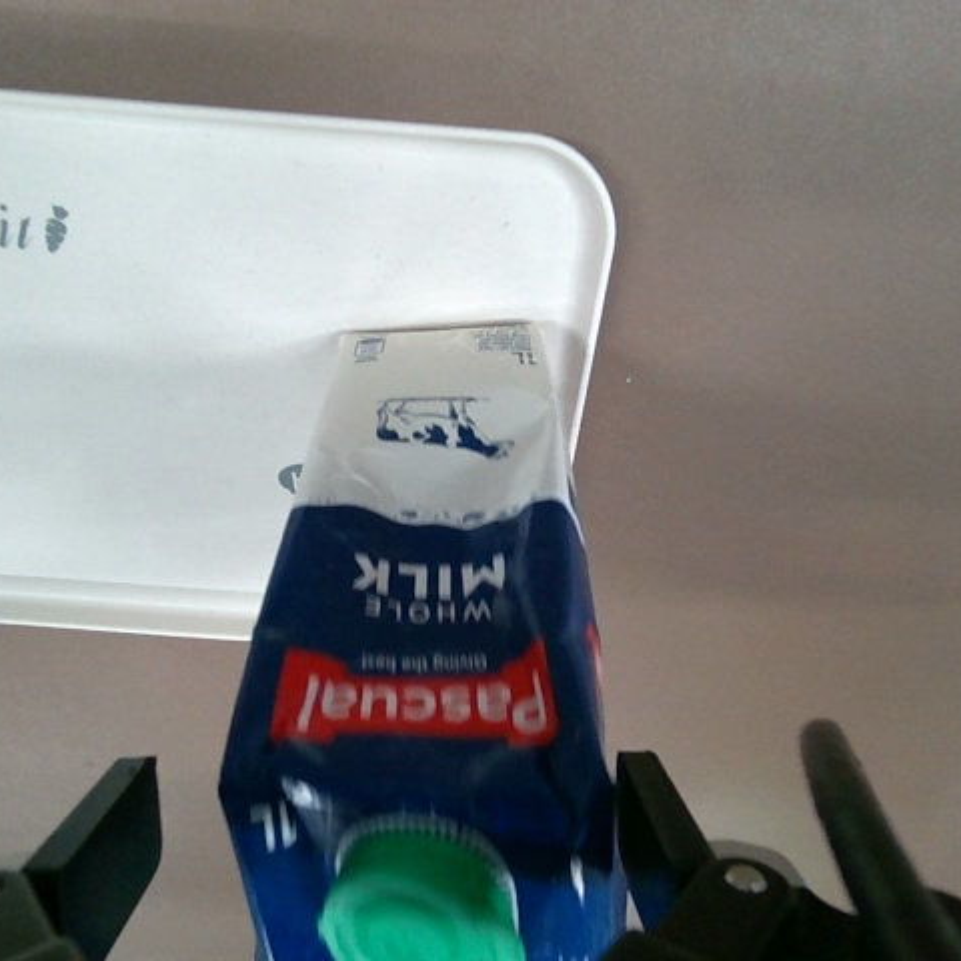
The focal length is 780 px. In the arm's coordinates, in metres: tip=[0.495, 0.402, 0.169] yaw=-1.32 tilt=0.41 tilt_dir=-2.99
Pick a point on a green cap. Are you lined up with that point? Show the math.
Green cap: pixel (415, 895)
Going straight down, the gripper lands at: (423, 426)
Error right in the picture ≈ 0.008 m
Error up in the picture ≈ 0.021 m, after correcting for the viewing angle (in raw pixels, the point is below the landing spot)
Picture right, in the arm's axes = (cos(yaw), sin(yaw)) = (cos(-1.32), sin(-1.32)) = (0.248, -0.969)
Picture up, in the arm's axes = (-sin(yaw), cos(yaw)) = (0.969, 0.248)
Move = error right · picture right + error up · picture up = 0.008 · (0.248, -0.969) + 0.021 · (0.969, 0.248) = (0.022, -0.003) m
Target = tip + move = (0.495, 0.402) + (0.022, -0.003) = (0.517, 0.399) m
Distance to move = √(0.022² + (-0.003)²) = 0.022 m
Lined up (within 0.02 m)? 0.022 ≥ 0.02, so no
